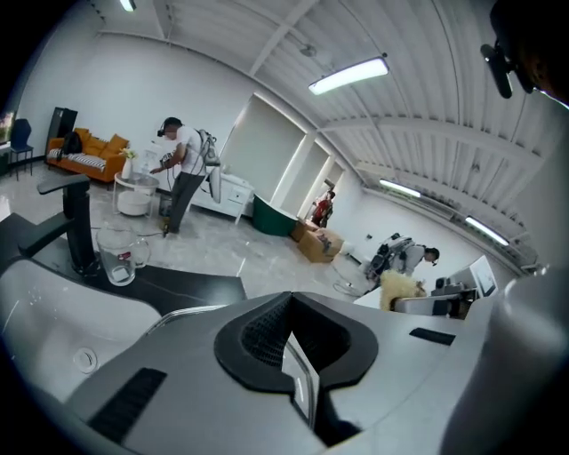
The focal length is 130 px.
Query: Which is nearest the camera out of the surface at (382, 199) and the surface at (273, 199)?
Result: surface at (273, 199)
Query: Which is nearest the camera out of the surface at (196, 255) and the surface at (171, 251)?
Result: surface at (171, 251)
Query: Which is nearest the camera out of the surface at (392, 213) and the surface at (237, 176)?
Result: surface at (237, 176)
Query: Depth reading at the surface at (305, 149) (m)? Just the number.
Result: 3.08
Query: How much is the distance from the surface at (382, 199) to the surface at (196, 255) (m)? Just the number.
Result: 5.28
